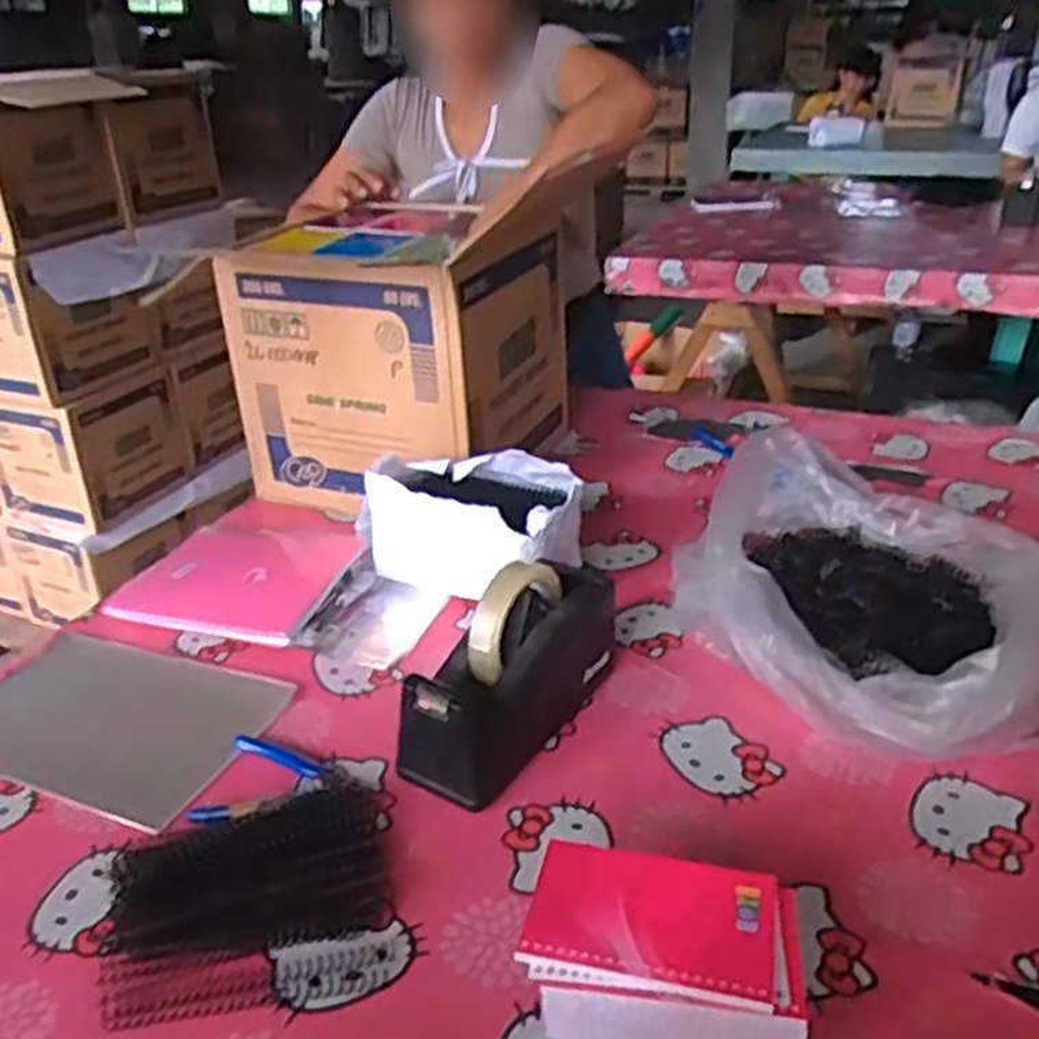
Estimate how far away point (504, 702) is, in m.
0.661
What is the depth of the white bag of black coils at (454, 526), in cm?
89.4
